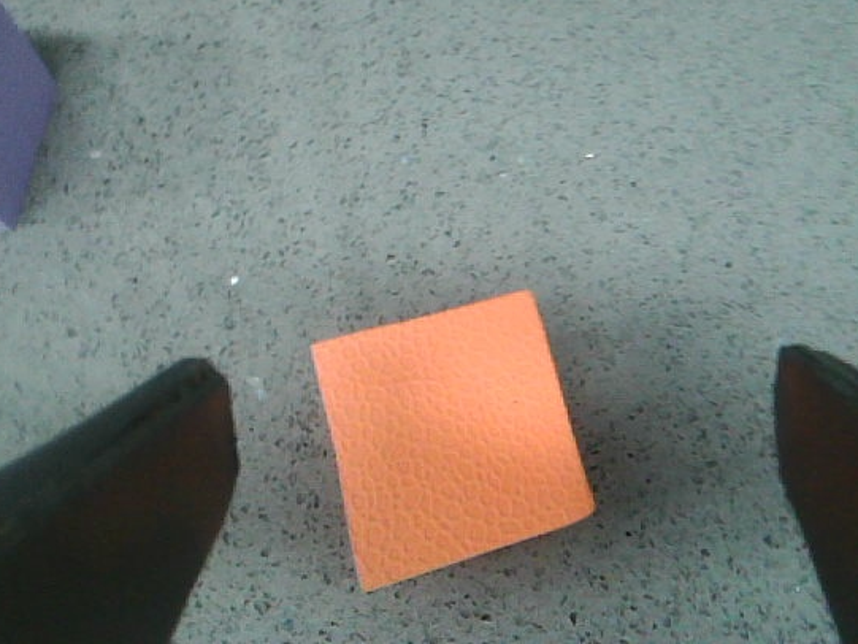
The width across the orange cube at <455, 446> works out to 5.7 cm.
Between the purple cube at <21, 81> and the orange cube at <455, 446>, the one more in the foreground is the orange cube.
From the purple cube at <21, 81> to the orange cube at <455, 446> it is 19.3 cm.
